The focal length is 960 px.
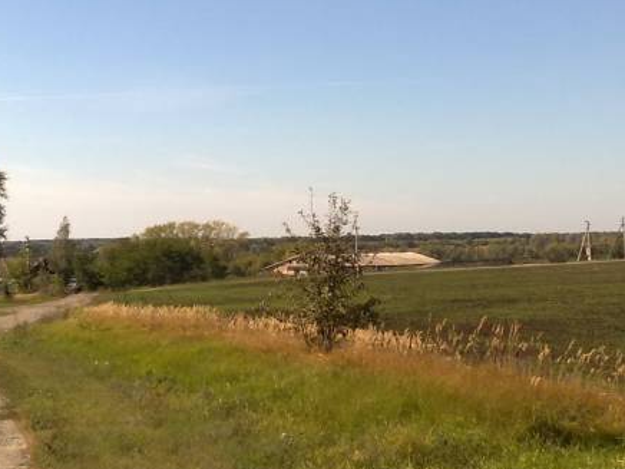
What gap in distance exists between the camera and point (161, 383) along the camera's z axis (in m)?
16.4

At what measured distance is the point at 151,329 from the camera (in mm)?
23916

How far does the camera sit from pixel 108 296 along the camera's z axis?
68.7m

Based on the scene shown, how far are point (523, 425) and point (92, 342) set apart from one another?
17751 mm

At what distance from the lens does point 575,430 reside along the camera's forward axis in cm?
934

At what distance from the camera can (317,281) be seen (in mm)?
16031

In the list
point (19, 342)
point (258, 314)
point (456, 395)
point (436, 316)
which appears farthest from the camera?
point (436, 316)

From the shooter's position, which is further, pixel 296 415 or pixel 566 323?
pixel 566 323

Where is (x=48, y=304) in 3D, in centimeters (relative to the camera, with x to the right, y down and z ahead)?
(-1859, 494, 6686)

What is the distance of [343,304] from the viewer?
631 inches

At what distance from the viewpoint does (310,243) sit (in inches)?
634

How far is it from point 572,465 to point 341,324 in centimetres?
856

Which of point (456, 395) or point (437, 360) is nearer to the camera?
point (456, 395)

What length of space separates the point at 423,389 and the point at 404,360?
194 centimetres

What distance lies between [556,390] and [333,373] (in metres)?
3.76

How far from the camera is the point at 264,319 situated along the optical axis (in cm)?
2199

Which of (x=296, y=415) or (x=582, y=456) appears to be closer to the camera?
(x=582, y=456)

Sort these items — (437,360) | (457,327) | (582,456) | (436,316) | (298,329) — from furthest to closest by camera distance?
(436,316), (457,327), (298,329), (437,360), (582,456)

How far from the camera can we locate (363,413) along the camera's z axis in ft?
36.4

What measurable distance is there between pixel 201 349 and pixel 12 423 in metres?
5.03

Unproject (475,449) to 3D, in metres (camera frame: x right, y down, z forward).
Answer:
(1.48, 1.97, 8.82)

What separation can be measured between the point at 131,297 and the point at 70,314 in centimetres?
1893

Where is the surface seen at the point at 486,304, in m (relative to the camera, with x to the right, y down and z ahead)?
(9.81, 3.97, 54.42)
